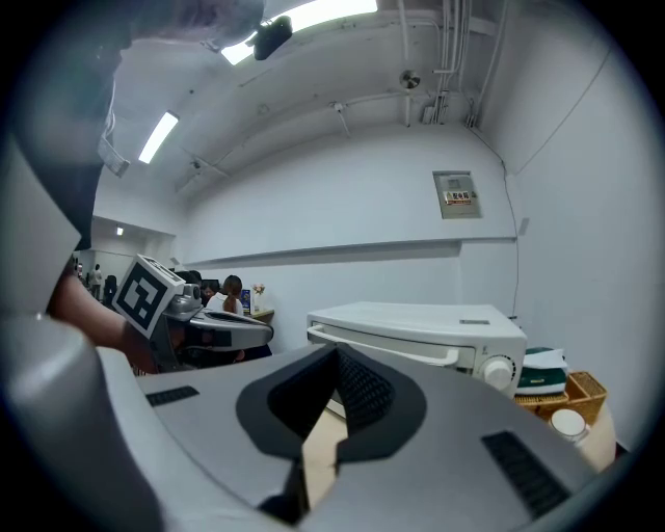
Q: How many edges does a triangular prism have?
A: Nine edges
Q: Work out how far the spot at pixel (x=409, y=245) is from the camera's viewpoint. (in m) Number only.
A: 1.49
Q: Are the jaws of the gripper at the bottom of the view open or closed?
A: Slightly open
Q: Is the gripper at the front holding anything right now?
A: No, nothing visible
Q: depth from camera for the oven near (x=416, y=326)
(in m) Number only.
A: 0.23
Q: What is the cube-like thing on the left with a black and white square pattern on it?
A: It is a marker cube printed with a black and white code pattern.
